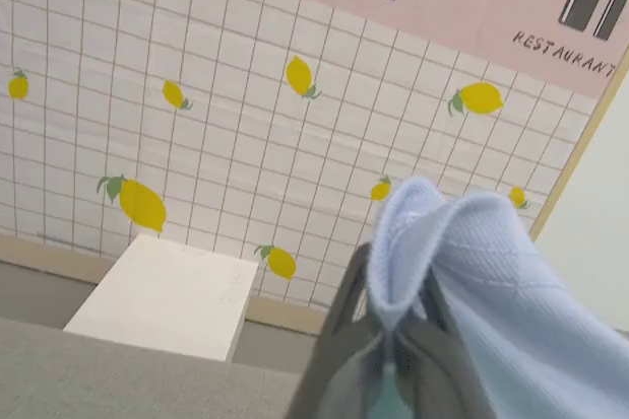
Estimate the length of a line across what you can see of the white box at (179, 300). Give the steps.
True size ~ 22.7 cm
Edge pixels: (101, 281), (244, 316)
Apparent size = sqrt((244 - 101)**2 + (316 - 281)**2) = 147 px
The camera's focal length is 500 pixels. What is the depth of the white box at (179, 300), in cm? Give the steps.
Distance from the camera = focal length * true size / apparent size = 500 * 22.7 / 147 = 77.2 cm
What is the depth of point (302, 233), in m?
0.893
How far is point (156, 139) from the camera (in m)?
0.800
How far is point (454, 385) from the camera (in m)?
0.073
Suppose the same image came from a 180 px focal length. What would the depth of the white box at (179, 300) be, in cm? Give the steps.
Distance from the camera = focal length * true size / apparent size = 180 * 22.7 / 147 = 27.8 cm
